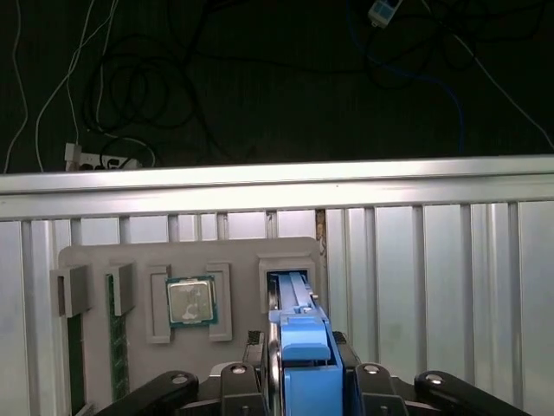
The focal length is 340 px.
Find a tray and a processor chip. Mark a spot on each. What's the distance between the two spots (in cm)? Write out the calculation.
Tray: at (235, 252), depth ≈ 26.8 cm
Processor chip: at (191, 301), depth ≈ 25.6 cm
Difference in the image plane ≈ 4.7 cm
Depth difference = 26.8 - 25.6 = 1.2 cm
Straight-line distance = sqrt(difference in the image plane^2 + depth difference^2) = sqrt(4.7^2 + 1.2^2) = 4.9 cm
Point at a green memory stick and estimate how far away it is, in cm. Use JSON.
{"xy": [115, 339], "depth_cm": 24.8}
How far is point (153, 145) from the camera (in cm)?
109.5
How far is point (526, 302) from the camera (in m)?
0.280
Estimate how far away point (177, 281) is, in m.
0.257
